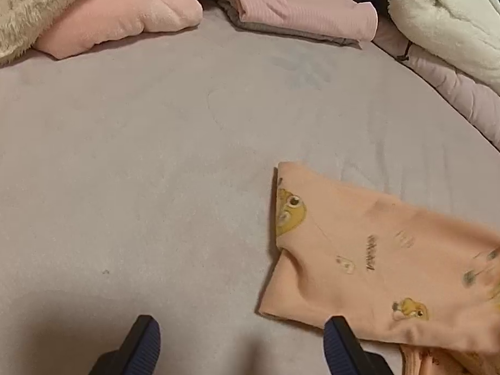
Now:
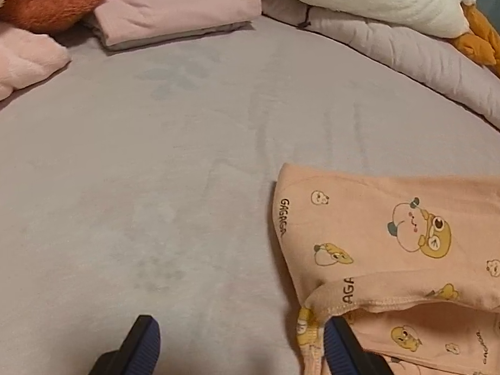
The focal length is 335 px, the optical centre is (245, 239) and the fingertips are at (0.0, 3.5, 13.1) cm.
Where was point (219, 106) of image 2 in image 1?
[341, 112]
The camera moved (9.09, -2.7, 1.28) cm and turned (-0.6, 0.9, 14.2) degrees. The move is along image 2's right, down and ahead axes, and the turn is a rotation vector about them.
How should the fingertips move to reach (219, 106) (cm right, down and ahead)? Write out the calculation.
In image 1: (341, 112)
Lens distortion: too large to triangulate
Depth by eye ≈ 32.5 cm
Right of the camera ≈ -2.7 cm
Down from the camera ≈ -13.7 cm
From the fingertips = (right, down, depth) − fingertips = (-2.7, -13.7, 32.5) − (0.0, 3.5, 13.1) = (-2.7, -17.2, 19.4) cm
Between the fingers? no
